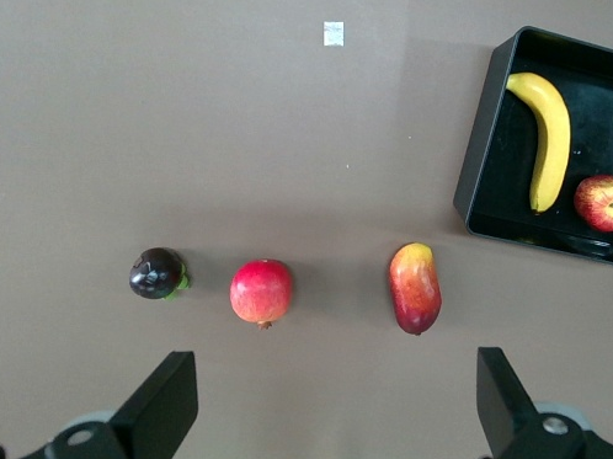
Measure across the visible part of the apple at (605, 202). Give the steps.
Real span ≈ 7.2 cm
Edges: (605, 175), (605, 231)
Apparent span = 231 - 175 = 56 px
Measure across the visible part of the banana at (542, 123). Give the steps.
Real span ≈ 16.4 cm
Edges: (532, 73), (557, 197)
Apparent span = √((557 - 532)² + (197 - 73)²) = 126 px
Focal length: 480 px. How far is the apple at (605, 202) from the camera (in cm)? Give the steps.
Distance = focal length · real span / apparent span = 480 · 7.2 / 56 = 61.7 cm
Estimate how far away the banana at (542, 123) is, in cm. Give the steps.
Distance = focal length · real span / apparent span = 480 · 16.4 / 126 = 62.5 cm
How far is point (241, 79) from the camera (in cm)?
59.7
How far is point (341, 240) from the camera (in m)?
0.64
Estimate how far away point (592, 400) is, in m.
0.72
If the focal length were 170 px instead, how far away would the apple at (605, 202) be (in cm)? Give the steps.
Distance = focal length · real span / apparent span = 170 · 7.2 / 56 = 21.9 cm
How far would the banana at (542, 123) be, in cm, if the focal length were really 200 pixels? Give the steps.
Distance = focal length · real span / apparent span = 200 · 16.4 / 126 = 26.0 cm
